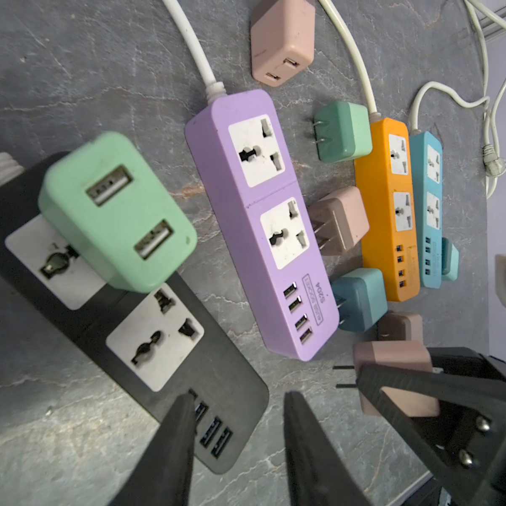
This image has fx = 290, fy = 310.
**Question:** how far do the fingers have to go forward to get to the black power strip located at (69, 281)
[cm]
**Answer:** 3.2 cm along the approach axis.

**Question:** How much lateral travel brings the tool tip in line with the black power strip located at (69, 281), in cm?
**Answer:** It's 6.2 cm left.

**Question:** How far to the side of the end effector does the mint green plug located at (117, 210) lie, in cm?
**Answer:** It's 3.1 cm left.

**Question:** Along the direction of approach, how far does the mint green plug located at (117, 210) lie ahead of the tips, in cm?
**Answer:** Roughly 1.3 cm.

